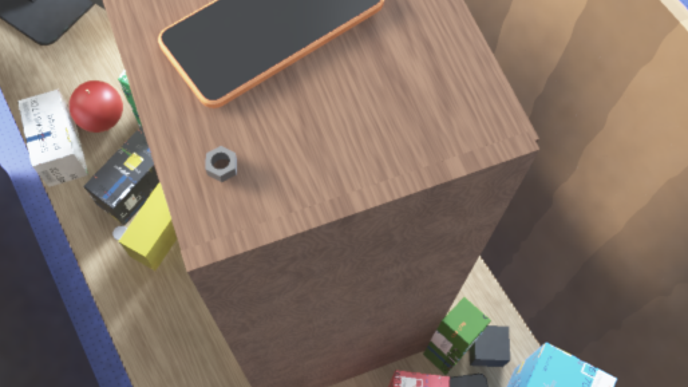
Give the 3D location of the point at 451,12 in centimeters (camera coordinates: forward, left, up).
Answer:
(55.3, -7.8, 13.1)

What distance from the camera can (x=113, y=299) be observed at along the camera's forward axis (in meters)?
1.101

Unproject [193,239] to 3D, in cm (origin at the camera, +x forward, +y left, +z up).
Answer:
(47.9, 9.6, -2.9)

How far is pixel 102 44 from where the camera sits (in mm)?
1281

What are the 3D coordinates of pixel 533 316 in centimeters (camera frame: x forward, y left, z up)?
(182.7, -45.4, -29.6)

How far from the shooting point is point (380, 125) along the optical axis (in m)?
0.514

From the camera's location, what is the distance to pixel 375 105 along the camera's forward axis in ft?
1.708

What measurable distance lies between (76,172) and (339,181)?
783mm

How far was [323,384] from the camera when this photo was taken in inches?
40.48

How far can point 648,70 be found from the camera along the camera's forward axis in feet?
3.417

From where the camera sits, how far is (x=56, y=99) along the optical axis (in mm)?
1149

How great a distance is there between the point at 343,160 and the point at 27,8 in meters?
1.011

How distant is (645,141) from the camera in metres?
1.119

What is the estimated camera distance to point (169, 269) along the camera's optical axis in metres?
1.122
